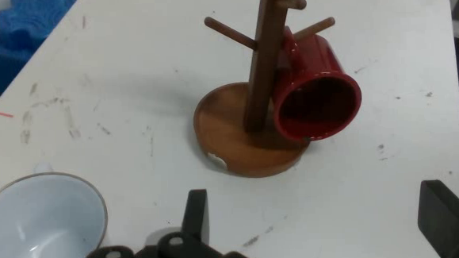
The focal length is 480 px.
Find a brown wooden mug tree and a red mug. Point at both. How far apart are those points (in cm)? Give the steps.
Brown wooden mug tree: pixel (236, 134), depth ≈ 58.7 cm
Red mug: pixel (315, 98), depth ≈ 59.1 cm
Offset in the image plane ≈ 10.7 cm
Depth offset = 59.1 − 58.7 = 0.4 cm
Straight-line distance = √(offset in the image plane² + depth offset²) = √(10.7² + 0.4²) = 10.7 cm
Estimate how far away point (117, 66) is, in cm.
67.1
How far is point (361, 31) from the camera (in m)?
0.773
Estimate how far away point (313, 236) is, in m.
0.523
